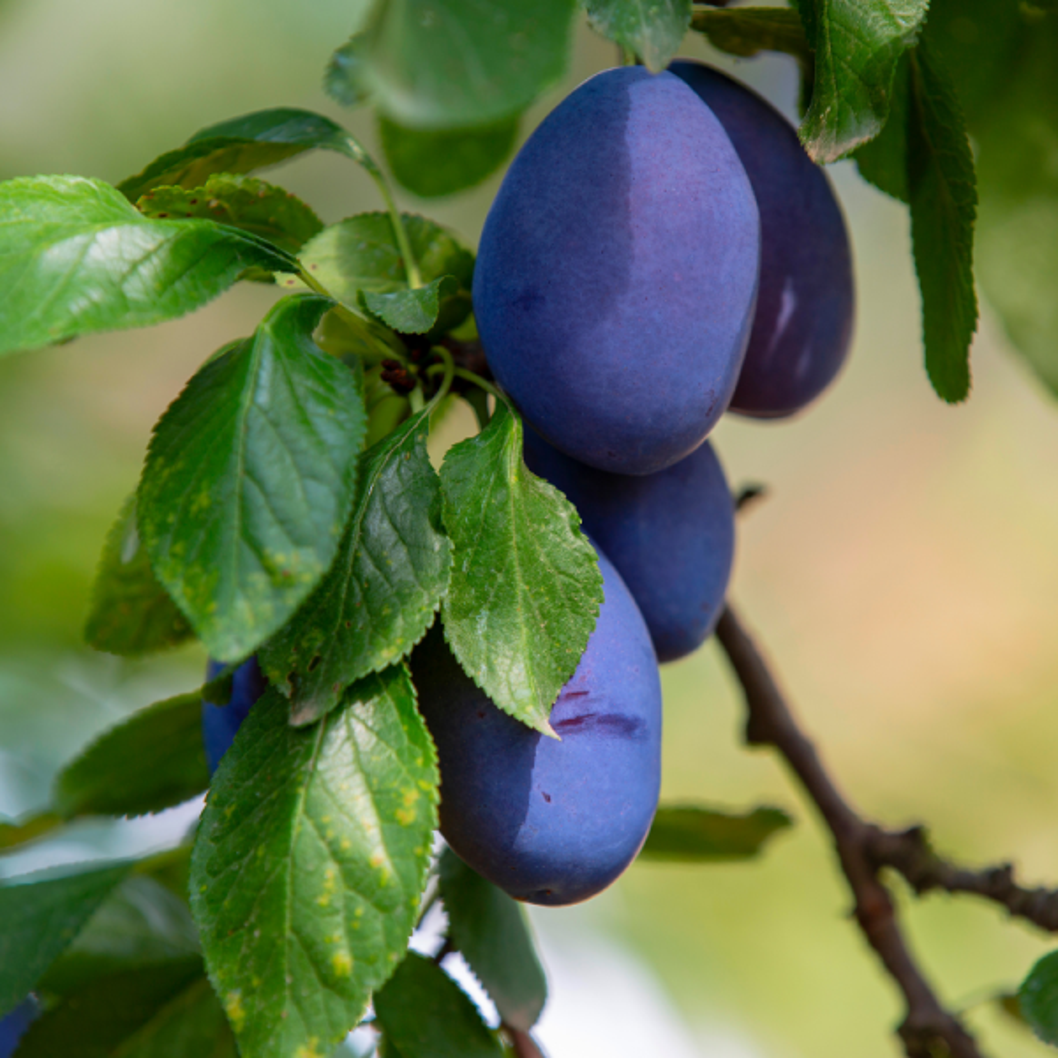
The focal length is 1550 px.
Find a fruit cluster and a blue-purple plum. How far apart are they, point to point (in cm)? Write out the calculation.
Fruit cluster: at (619, 422), depth ≈ 18.9 cm
Blue-purple plum: at (619, 272), depth ≈ 18.6 cm
Difference in the image plane ≈ 1.8 cm
Depth difference = 18.9 - 18.6 = 0.3 cm
Straight-line distance = √(difference in the image plane² + depth difference²) = √(1.8² + 0.3²) = 1.8 cm
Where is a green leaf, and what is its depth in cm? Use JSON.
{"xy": [253, 482], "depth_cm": 16.6}
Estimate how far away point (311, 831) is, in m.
0.17
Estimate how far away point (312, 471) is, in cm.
16.7
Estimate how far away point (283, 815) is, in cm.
17.5
